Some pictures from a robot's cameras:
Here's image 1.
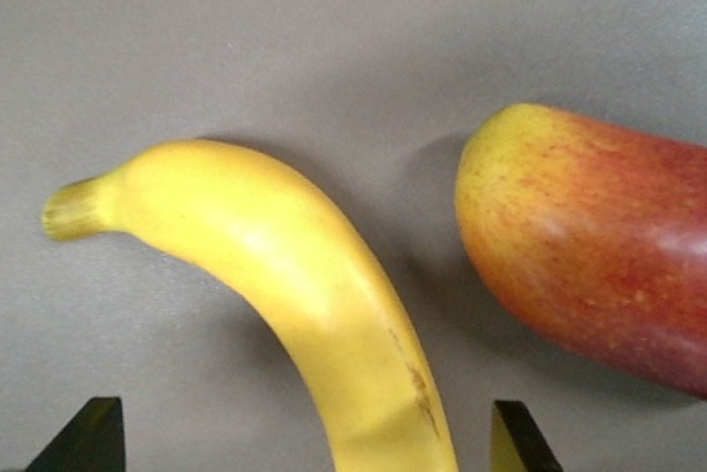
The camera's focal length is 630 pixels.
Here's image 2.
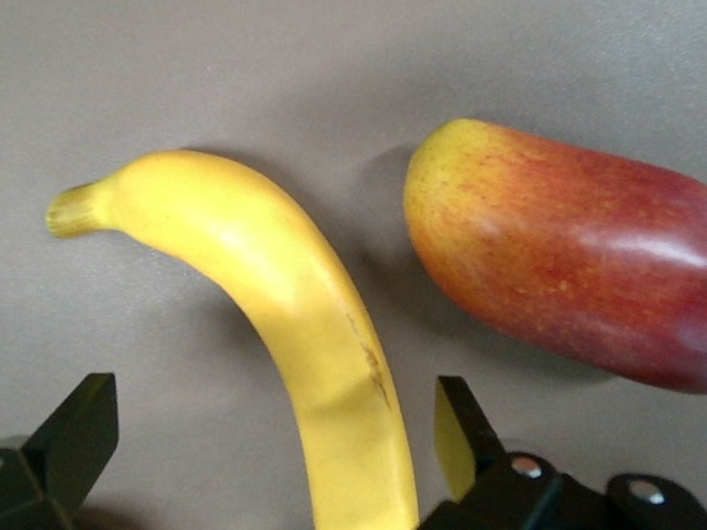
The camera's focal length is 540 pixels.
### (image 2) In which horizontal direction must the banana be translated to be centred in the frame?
right

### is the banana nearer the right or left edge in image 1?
left

